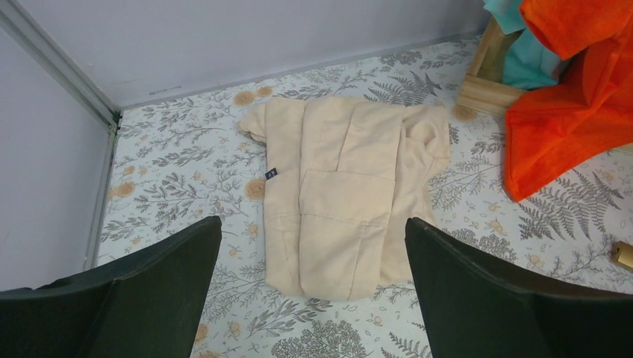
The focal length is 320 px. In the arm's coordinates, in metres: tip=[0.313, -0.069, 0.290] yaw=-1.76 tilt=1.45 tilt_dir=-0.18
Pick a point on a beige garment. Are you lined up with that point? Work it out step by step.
Beige garment: at (357, 151)
Where the gripper would land, going straight down: (339, 324)
Offset right in the picture: about 0.034 m
Offset up in the picture: about 0.210 m
Picture right, in the arm's axes = (cos(yaw), sin(yaw)) = (cos(-1.76), sin(-1.76)) = (-0.188, -0.982)
Picture up, in the arm's axes = (-sin(yaw), cos(yaw)) = (0.982, -0.188)
Move = offset right * picture right + offset up * picture up = 0.034 * (-0.188, -0.982) + 0.210 * (0.982, -0.188) = (0.200, -0.073) m
Goal = tip + move = (0.313, -0.069) + (0.200, -0.073) = (0.513, -0.142) m
Length of the move = sqrt(0.200^2 + (-0.073)^2) = 0.213 m
Lined up (within 0.02 m)? 0.213 >= 0.02, so no
